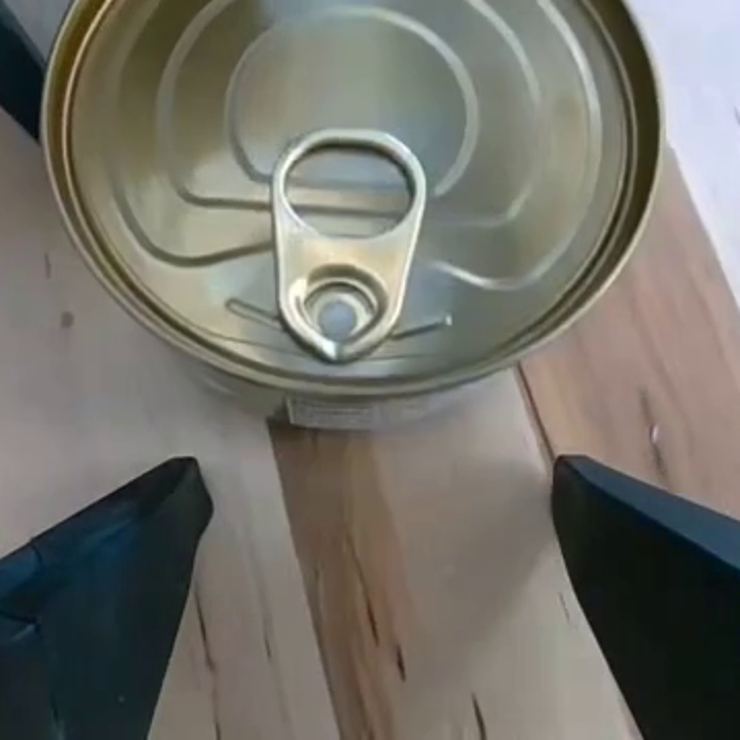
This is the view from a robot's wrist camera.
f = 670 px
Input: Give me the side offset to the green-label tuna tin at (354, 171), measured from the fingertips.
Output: left 0.5 cm
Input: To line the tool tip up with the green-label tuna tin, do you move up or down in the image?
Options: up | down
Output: up
